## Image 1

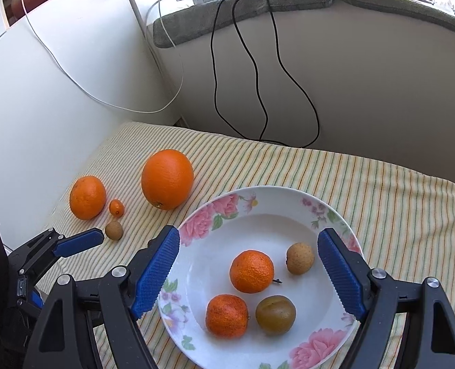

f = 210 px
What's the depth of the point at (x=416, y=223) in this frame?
5.9 inches
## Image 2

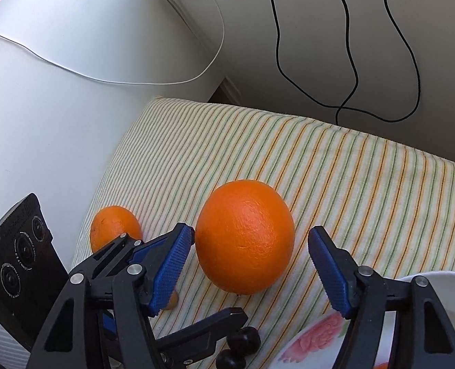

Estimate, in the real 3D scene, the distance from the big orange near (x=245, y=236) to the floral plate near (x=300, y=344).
3.0 inches
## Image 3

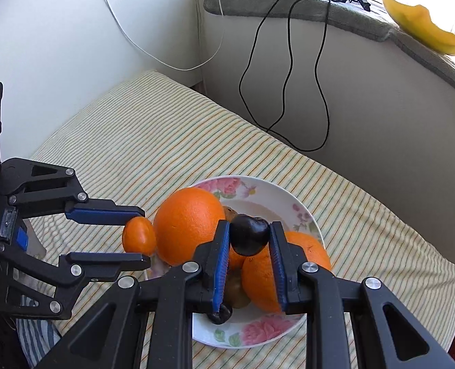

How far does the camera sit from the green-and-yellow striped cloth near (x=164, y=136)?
12.1 inches
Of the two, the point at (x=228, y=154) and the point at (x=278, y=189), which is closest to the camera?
The point at (x=278, y=189)
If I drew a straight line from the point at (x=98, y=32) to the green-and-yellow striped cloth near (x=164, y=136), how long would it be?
11.5 inches
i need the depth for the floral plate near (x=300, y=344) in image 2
3.6 inches
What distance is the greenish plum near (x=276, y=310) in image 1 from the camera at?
5.2 inches
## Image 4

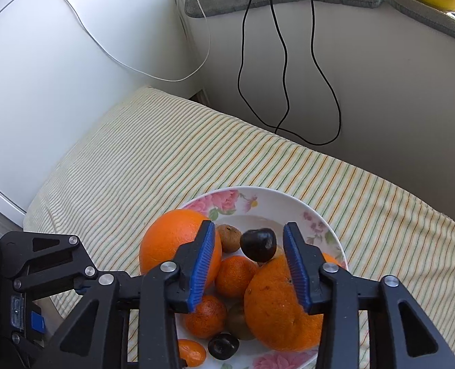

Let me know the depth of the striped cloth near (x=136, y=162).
11.6 inches
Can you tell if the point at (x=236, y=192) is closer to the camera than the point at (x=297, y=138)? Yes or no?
Yes
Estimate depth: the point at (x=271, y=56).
12.6 inches
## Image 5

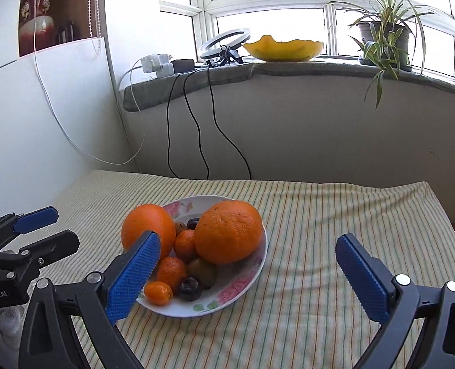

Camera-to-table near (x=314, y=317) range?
6.2 inches
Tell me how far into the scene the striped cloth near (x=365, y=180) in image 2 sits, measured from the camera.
5.2 inches
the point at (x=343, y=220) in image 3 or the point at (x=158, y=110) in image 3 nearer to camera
The point at (x=343, y=220) in image 3
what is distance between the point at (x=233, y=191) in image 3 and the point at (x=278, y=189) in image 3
1.9 inches
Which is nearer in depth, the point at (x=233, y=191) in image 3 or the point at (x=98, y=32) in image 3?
The point at (x=233, y=191) in image 3
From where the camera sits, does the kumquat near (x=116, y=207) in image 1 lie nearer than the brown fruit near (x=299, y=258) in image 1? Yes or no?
No
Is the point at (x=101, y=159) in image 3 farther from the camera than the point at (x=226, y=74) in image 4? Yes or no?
No
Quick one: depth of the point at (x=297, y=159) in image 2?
6.6 inches
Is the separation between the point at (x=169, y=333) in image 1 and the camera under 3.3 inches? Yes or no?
No
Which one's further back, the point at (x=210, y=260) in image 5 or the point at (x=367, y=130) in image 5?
The point at (x=367, y=130) in image 5
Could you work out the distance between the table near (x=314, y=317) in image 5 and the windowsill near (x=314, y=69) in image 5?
16.5 inches
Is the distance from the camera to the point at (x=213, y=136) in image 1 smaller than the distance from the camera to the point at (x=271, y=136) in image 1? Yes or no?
Yes
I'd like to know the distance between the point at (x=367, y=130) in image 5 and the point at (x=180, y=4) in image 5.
39.1 inches
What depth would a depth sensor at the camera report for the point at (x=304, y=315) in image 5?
6.3 inches
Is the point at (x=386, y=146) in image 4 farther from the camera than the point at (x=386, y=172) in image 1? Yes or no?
Yes
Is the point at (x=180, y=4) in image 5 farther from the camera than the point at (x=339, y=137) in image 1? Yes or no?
Yes
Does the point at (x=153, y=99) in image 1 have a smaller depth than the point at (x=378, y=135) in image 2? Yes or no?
No
